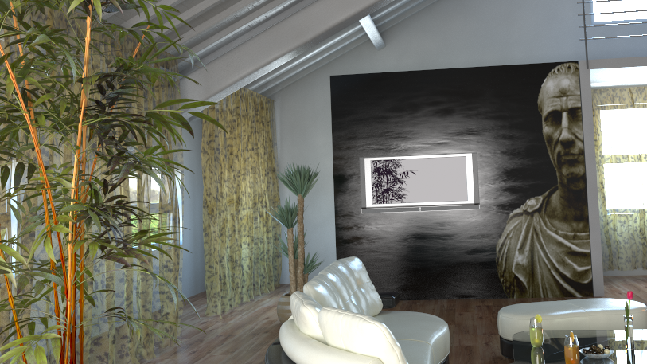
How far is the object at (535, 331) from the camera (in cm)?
414.7
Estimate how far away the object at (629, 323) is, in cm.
401.7
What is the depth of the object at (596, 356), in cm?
385.4
